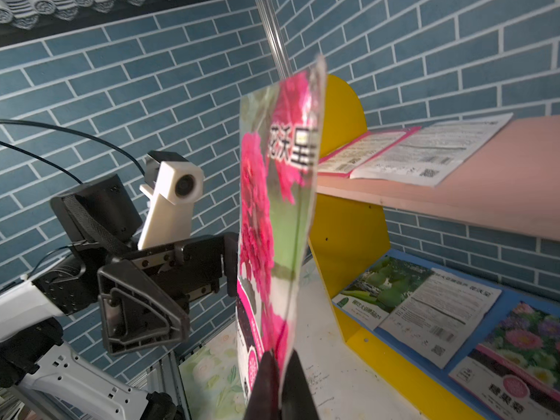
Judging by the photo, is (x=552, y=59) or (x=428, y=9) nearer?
(x=552, y=59)

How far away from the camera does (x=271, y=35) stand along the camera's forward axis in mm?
795

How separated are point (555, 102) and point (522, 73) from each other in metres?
0.064

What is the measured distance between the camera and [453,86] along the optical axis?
0.503 meters

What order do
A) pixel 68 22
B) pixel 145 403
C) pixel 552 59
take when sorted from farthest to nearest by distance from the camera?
pixel 68 22
pixel 145 403
pixel 552 59

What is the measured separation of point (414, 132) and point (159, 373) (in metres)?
0.866

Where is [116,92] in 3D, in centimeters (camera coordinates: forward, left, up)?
(61.3, 40.8, 27.2)

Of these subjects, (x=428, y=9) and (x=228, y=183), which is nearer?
(x=428, y=9)

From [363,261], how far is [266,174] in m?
0.521

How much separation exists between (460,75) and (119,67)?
75.3cm

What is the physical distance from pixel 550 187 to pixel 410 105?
449mm

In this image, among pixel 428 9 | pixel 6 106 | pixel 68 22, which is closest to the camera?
pixel 428 9

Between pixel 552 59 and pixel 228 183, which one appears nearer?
pixel 552 59

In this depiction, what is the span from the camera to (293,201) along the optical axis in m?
0.075

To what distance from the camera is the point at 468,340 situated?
1.216ft

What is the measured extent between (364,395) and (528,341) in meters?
0.287

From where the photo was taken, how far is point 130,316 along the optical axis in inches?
7.29

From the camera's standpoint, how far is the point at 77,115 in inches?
22.81

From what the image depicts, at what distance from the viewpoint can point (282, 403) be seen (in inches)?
2.72

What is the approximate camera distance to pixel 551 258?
1.664 ft

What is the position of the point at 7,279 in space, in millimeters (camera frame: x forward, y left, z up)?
(554, 638, -151)

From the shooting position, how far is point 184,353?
0.797m

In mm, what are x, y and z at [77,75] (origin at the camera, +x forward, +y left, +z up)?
(569, 470, 288)
